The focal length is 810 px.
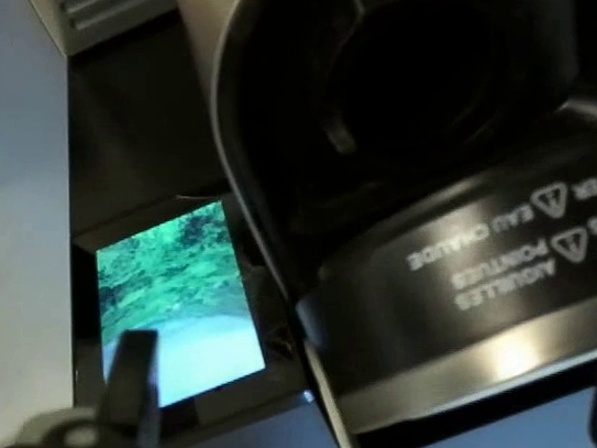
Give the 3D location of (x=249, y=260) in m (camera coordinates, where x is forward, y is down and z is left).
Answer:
(0.295, 0.013, 0.019)

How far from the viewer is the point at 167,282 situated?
11.80 inches

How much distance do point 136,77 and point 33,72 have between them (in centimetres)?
10.0

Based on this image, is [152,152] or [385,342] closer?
[385,342]

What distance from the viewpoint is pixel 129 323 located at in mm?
289

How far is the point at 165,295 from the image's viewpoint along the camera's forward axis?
0.967 ft

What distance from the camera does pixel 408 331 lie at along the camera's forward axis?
146 millimetres

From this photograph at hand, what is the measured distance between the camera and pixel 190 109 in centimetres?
38.8

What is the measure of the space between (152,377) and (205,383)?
11.8cm

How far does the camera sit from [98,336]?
289 millimetres

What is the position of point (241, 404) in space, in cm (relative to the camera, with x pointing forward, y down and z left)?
(24.9, 5.7, 1.8)

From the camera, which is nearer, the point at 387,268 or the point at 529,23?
the point at 387,268

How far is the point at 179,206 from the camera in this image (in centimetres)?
33.2

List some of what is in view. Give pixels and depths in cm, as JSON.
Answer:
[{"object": "lid", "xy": [556, 243], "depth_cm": 13.8}]

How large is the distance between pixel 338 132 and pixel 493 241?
0.10 metres

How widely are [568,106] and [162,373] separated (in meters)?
0.15

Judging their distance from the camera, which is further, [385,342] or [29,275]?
[29,275]

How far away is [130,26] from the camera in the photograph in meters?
0.46
